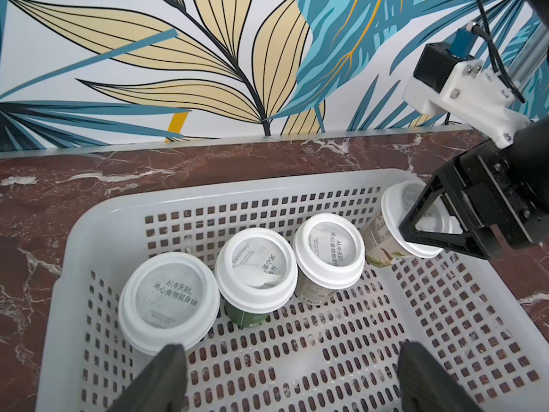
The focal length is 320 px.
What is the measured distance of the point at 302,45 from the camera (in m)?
0.45

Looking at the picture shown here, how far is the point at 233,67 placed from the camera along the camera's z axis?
1.428ft

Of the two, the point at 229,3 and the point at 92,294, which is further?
the point at 229,3

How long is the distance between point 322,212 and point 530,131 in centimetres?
19.9

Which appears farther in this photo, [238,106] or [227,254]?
[238,106]

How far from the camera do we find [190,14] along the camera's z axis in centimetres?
36.9

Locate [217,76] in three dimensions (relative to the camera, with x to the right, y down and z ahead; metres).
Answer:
(-0.079, -0.172, 0.438)

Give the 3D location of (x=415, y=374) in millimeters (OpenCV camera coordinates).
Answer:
(37, 41, 85)

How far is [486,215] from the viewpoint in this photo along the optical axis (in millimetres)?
206

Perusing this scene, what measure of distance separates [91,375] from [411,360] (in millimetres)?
203

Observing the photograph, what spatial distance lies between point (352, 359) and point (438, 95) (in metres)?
0.25

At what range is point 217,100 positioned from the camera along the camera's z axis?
46.5 centimetres

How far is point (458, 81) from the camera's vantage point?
222 millimetres

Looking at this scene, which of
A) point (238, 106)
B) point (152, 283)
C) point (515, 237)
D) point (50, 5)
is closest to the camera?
point (515, 237)

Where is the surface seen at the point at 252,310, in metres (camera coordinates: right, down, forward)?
(-0.016, 0.077, 0.264)

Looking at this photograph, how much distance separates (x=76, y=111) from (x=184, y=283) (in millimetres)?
290

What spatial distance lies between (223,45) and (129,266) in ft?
0.92

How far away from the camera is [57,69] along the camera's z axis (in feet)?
1.21

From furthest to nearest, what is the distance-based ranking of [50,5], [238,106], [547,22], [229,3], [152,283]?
[238,106]
[229,3]
[50,5]
[152,283]
[547,22]

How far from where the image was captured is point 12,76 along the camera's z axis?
36.0cm

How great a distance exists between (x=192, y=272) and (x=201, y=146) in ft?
0.83

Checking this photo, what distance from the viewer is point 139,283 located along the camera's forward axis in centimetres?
25.3

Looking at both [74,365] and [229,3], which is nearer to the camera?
[74,365]
